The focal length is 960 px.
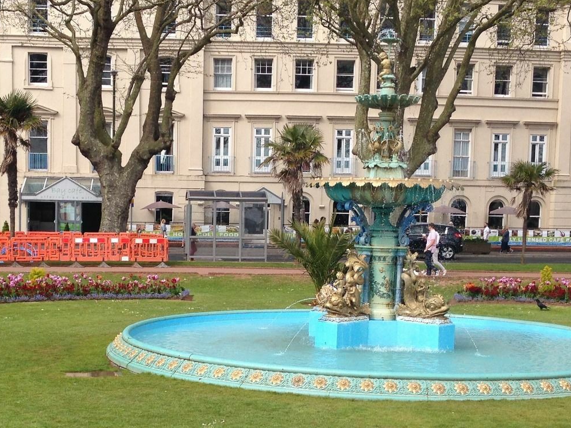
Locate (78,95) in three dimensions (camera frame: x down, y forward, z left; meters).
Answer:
(-4.34, 35.24, 7.58)

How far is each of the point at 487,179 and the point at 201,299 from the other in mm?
32385

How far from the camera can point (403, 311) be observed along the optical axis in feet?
48.6

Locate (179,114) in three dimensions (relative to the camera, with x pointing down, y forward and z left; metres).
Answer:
(-5.01, 49.07, 5.39)

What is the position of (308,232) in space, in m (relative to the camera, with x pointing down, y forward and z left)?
(0.40, 20.58, -0.48)

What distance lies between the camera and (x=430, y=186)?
1460 cm

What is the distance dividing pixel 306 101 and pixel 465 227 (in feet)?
35.3

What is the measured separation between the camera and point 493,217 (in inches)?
2092

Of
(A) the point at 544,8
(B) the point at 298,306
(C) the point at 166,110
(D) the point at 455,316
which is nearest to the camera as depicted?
(D) the point at 455,316

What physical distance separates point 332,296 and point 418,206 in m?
2.17

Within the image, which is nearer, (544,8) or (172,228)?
(544,8)

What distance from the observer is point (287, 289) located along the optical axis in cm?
2572

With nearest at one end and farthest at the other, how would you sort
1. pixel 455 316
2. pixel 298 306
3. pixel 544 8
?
pixel 455 316, pixel 298 306, pixel 544 8

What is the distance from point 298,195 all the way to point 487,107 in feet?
45.0

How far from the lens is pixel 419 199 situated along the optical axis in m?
14.8

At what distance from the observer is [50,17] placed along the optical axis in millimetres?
47985

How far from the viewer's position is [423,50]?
5088 centimetres

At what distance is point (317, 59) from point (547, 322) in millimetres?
32935

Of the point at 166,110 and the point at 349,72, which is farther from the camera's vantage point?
the point at 349,72

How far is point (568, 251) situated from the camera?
166 ft

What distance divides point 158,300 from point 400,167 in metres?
8.63

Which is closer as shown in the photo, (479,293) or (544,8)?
(479,293)

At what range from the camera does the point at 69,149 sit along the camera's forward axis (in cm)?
4841
